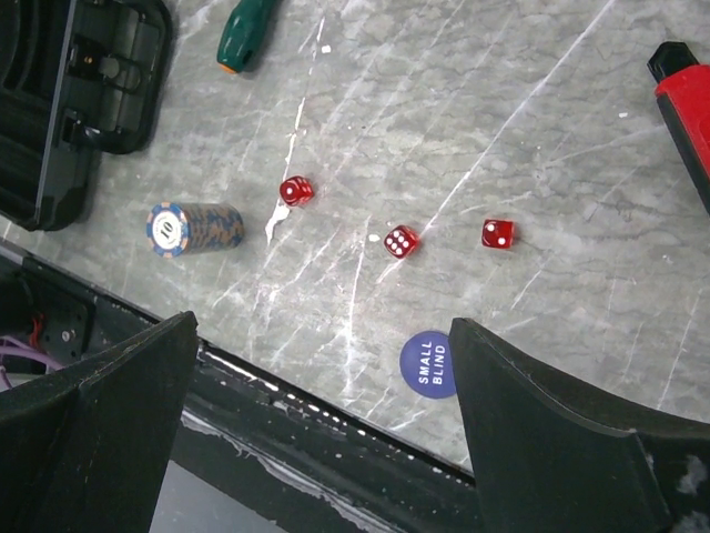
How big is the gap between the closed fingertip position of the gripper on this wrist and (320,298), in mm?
226

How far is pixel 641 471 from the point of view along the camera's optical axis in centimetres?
5.5

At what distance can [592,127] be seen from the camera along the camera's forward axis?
29.3cm

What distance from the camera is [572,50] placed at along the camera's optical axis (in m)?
0.29

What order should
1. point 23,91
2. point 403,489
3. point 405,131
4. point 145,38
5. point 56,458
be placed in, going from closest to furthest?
1. point 56,458
2. point 405,131
3. point 403,489
4. point 145,38
5. point 23,91

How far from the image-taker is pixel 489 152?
0.32 m

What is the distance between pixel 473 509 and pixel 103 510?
0.31 m

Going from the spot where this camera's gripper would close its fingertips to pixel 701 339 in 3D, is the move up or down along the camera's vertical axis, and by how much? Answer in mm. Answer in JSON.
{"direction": "down", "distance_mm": 24}

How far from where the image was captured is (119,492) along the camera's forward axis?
3.80 inches

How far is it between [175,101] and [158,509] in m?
0.39

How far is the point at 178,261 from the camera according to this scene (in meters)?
0.42

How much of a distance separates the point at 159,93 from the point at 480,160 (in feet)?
0.93

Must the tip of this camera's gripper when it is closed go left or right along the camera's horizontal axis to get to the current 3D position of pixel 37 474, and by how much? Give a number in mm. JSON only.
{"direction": "left", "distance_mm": 37}

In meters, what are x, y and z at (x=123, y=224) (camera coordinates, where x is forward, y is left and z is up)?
(0.446, 0.219, 0.039)

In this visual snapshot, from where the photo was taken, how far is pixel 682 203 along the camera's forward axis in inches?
10.99

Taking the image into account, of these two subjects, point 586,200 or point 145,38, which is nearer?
point 586,200

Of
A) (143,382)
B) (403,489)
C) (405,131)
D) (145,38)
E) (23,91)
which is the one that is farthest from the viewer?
(23,91)

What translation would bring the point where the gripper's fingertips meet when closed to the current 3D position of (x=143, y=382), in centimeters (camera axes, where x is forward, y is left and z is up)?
(-4.1, 3.7, -0.8)

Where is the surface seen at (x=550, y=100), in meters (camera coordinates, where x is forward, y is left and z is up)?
(0.299, -0.121, 0.102)

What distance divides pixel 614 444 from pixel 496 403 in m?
0.04

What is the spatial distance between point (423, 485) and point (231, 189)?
0.902 feet

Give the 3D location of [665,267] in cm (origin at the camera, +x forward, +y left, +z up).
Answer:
(28.6, -18.1, 0.0)

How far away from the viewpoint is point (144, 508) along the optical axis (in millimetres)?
109

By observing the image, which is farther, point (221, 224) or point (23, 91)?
point (23, 91)

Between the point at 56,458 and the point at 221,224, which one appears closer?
the point at 56,458

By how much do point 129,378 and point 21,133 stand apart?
0.49m

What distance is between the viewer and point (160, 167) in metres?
0.42
